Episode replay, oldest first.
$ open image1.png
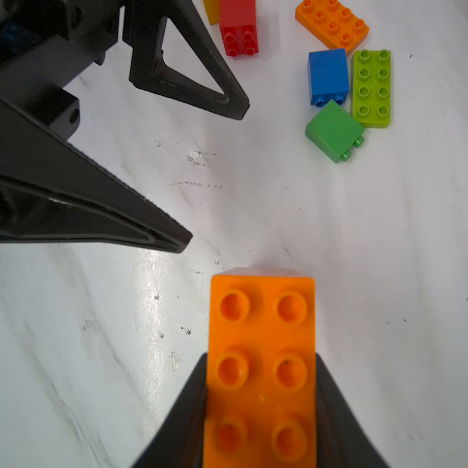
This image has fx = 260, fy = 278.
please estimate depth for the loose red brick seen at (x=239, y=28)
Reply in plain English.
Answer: That's 22.1 centimetres.
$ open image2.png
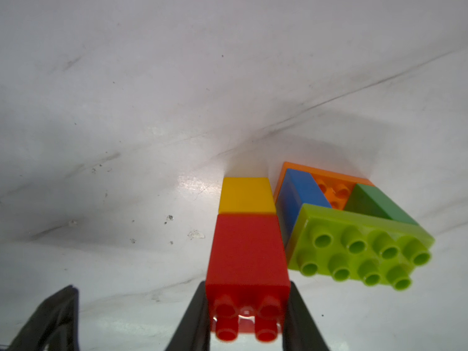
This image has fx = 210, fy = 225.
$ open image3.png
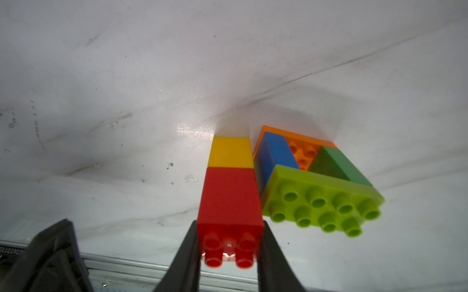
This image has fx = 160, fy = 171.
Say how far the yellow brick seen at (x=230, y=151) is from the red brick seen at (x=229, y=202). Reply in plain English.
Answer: Close to 4.4 centimetres.
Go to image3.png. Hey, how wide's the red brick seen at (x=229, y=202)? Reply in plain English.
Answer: Just about 3.0 centimetres.
